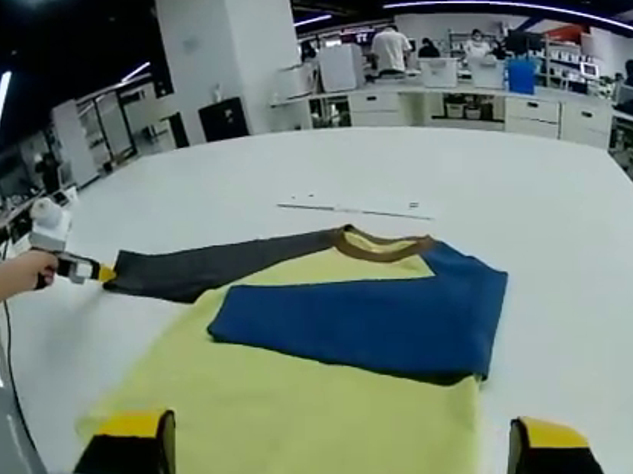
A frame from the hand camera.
Looking through the camera, the table near 594,229 is about 14 in away.
The depth gap between the spot at 98,397 and the farther spot at 266,0 is 91 in.
By my estimate, the spot at 586,200 is 17 in from the camera.
